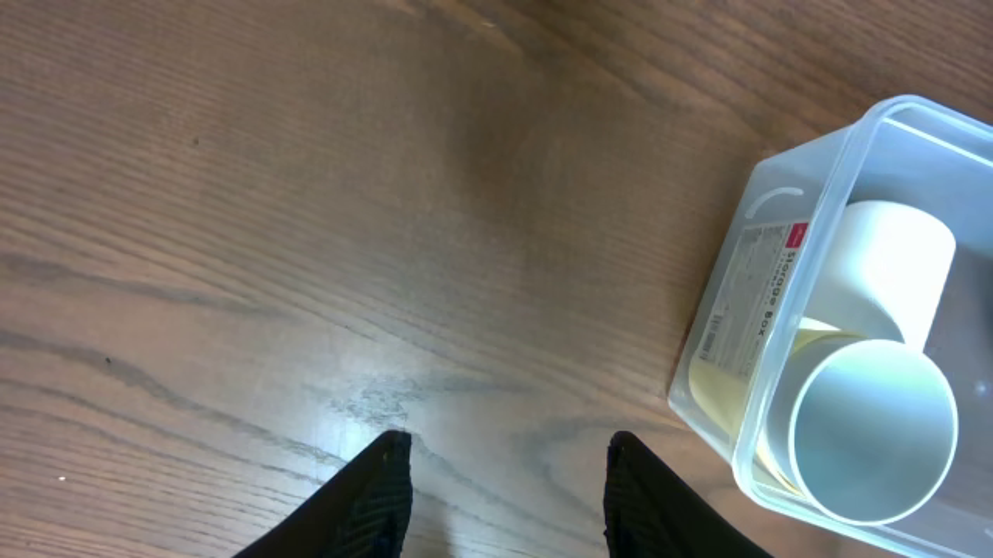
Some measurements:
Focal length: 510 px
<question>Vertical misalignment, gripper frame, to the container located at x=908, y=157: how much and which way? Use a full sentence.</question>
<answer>From the hand camera's perspective, the container located at x=908, y=157 is offset from the gripper centerline by 2.3 centimetres up.</answer>
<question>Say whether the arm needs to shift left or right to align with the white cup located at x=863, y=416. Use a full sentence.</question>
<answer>In this image, the white cup located at x=863, y=416 sits on the gripper's right.</answer>
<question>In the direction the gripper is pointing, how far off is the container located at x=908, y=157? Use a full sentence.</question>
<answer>Looking down the gripper's axis, the fingertips are behind the container located at x=908, y=157 by 16.2 centimetres.</answer>
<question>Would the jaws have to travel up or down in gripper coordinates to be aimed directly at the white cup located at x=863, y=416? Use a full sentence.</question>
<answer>To aim directly at the white cup located at x=863, y=416, the end effector must shift, in its own frame, down.</answer>
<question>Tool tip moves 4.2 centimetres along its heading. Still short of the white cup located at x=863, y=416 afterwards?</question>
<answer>yes</answer>
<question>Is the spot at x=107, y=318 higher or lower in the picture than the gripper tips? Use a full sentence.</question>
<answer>In the picture, the spot at x=107, y=318 appears higher than the gripper tips.</answer>
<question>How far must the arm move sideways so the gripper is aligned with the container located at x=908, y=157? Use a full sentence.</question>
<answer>To be in line with the container located at x=908, y=157, the fingertips should slide 18.9 centimetres to the right.</answer>
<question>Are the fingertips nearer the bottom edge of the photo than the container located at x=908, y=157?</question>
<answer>Yes.</answer>
